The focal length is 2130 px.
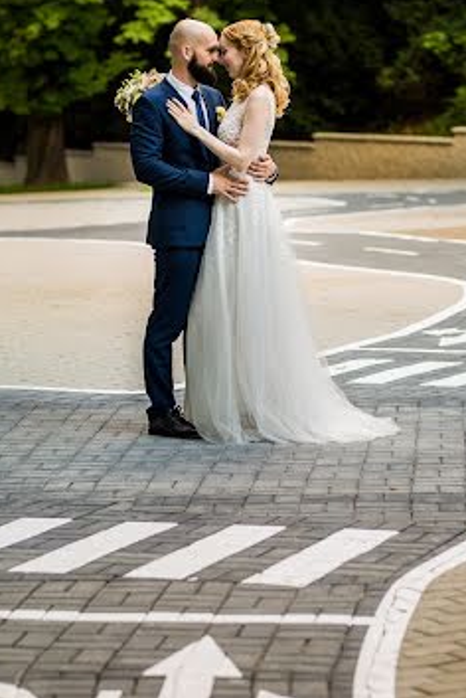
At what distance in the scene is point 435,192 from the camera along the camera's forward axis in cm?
3906

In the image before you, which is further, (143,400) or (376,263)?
(376,263)

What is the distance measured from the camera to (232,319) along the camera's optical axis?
12759 millimetres

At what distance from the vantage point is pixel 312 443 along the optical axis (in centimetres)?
1268

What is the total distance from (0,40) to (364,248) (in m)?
19.6

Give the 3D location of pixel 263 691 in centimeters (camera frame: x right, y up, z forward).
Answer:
(11, -118, 731)

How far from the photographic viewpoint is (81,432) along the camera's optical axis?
43.6ft

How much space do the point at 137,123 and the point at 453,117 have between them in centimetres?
3281

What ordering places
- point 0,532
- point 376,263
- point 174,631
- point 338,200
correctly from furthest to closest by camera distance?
point 338,200 > point 376,263 > point 0,532 > point 174,631

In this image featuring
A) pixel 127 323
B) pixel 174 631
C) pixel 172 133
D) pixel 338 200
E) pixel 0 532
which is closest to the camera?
pixel 174 631

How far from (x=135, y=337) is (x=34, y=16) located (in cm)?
2798

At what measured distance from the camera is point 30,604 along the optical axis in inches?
338

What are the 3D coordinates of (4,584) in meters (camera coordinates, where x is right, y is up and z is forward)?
(-0.96, -0.99, 8.96)

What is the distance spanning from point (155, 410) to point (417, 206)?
2292 cm

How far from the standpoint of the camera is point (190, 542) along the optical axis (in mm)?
9793

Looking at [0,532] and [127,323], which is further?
[127,323]

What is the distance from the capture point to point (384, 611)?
27.6 ft

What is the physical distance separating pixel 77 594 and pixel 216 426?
408 cm

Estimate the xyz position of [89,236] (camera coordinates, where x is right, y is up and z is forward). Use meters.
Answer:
(-2.07, 1.63, 30.90)

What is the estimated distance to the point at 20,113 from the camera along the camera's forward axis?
47.1 m

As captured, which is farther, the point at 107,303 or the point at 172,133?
the point at 107,303

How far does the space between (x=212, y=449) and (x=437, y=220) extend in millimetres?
20100

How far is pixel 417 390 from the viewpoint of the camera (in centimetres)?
1492
